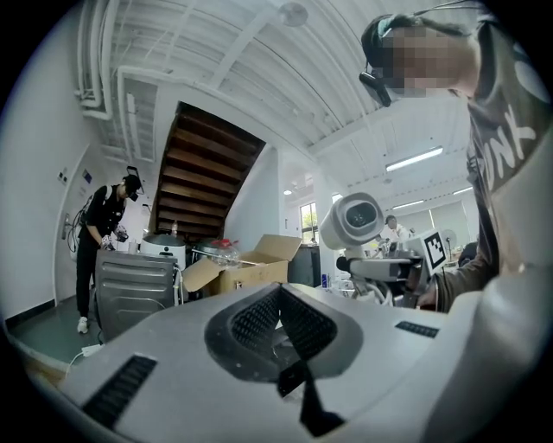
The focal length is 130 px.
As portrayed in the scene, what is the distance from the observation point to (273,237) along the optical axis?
4.864 ft

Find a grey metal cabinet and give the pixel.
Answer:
[134,290]

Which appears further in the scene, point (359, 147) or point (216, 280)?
point (359, 147)

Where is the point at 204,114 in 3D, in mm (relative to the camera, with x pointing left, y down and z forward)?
(950, -1375, 1271)

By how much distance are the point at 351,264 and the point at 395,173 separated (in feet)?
10.919

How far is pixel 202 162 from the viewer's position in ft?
5.395

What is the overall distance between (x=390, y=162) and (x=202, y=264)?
3.619m

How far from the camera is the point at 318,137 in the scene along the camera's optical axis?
1823mm

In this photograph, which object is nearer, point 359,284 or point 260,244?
point 359,284

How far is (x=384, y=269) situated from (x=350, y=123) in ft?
7.259

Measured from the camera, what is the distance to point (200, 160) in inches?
64.20

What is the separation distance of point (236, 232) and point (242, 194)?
2.283 feet

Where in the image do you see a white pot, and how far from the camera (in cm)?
(164, 246), 115.9 cm

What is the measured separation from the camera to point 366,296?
0.535 feet

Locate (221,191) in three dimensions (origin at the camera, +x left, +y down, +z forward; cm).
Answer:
(99.8, -52.2, 217.3)

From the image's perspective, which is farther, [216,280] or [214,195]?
[214,195]

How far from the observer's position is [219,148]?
162.1 cm

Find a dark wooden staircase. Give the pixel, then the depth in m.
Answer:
(203, 173), 1.818 m

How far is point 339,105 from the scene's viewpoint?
1259mm

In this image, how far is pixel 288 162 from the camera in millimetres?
2063

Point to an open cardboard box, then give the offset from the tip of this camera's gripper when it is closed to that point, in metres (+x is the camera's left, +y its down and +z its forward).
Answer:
[246,268], offset (0.224, 0.275, 0.748)
